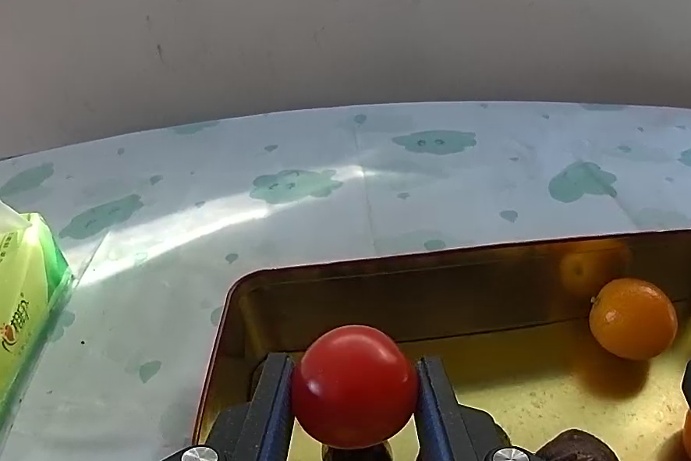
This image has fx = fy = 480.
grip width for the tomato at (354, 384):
3.0 centimetres
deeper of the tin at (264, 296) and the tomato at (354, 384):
the tin
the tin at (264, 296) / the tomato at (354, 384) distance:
8.7 centimetres
